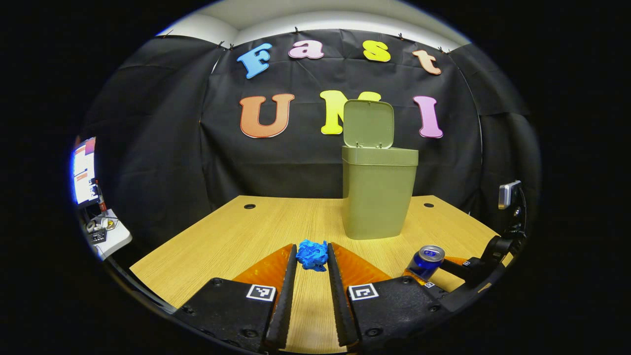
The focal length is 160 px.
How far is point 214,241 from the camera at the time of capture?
0.377 metres

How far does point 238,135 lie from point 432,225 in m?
1.044

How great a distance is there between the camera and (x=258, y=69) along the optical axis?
2.339 feet

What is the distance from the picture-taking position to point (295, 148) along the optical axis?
0.817m

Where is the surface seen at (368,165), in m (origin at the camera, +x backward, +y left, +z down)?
(-0.369, -0.134, -0.042)

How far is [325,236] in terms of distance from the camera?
17.76 inches

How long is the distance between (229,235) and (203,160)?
632mm

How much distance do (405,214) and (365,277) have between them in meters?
0.408

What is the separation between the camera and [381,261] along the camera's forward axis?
1.034ft

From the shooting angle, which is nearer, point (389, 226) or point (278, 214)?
point (389, 226)

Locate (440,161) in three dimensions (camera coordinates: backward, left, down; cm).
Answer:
(-70.3, -75.7, -13.2)

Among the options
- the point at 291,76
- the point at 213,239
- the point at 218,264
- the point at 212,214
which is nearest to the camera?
the point at 218,264

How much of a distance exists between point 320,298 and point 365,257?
0.172 m

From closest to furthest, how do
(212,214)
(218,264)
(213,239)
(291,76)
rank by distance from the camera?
1. (218,264)
2. (213,239)
3. (212,214)
4. (291,76)

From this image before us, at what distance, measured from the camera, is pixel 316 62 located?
732 millimetres

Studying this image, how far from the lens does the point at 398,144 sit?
0.776 meters

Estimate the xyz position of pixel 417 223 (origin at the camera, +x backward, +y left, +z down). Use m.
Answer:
(-0.472, -0.387, 0.179)

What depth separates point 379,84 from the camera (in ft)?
2.355

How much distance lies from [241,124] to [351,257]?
2.976 feet

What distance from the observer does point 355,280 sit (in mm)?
75

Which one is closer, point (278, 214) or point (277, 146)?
point (278, 214)

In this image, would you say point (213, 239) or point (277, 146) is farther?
point (277, 146)

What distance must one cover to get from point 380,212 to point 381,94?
2.585 ft
